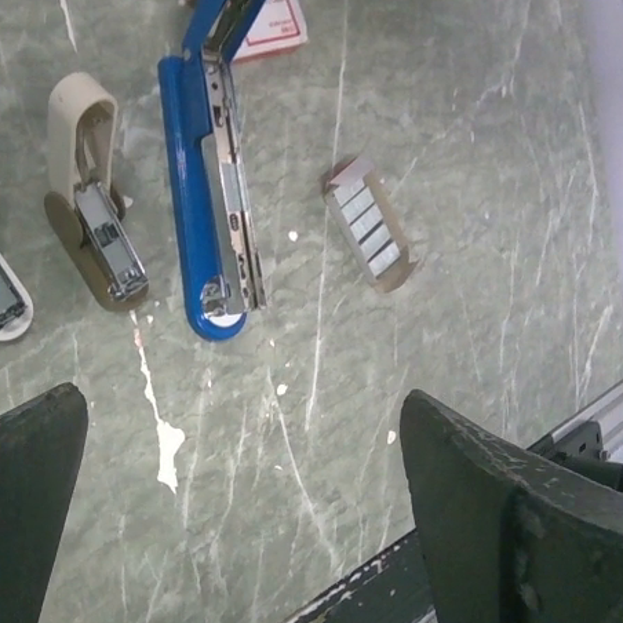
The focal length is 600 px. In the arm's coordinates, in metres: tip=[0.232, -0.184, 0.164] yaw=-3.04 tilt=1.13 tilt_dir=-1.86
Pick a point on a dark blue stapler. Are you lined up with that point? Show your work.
Dark blue stapler: pixel (207, 172)
Spot straight below the gripper: (36, 387)
Gap right in the image ~ 0.074 m
Gap up in the image ~ 0.111 m
Image right, in the arm's axes = (cos(yaw), sin(yaw)) = (cos(-3.04), sin(-3.04)) = (-0.995, -0.101)
Image up, in the arm's axes = (-sin(yaw), cos(yaw)) = (0.101, -0.995)
Move = gap right * image right + gap up * image up = 0.074 * (-0.995, -0.101) + 0.111 * (0.101, -0.995) = (-0.062, -0.118) m
New position = tip + move = (0.232, -0.184) + (-0.062, -0.118) = (0.170, -0.302) m
Distance to move = sqrt((-0.062)**2 + (-0.118)**2) = 0.133 m
Lined up (within 0.02 m)? 0.133 >= 0.02, so no
